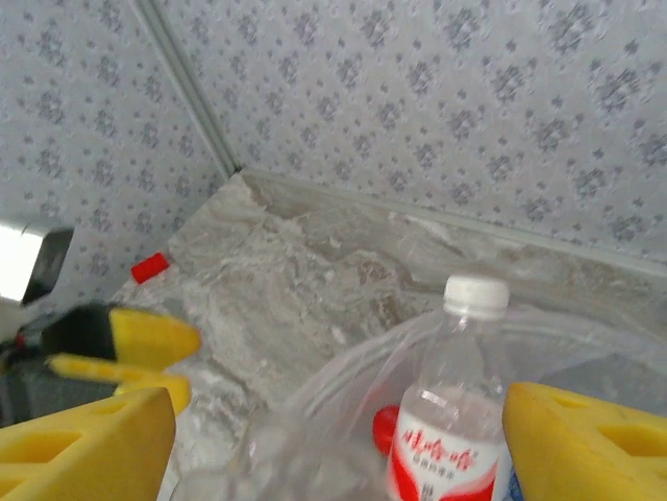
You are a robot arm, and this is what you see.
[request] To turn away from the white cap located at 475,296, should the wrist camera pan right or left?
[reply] left
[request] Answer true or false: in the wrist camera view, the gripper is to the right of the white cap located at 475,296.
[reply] false
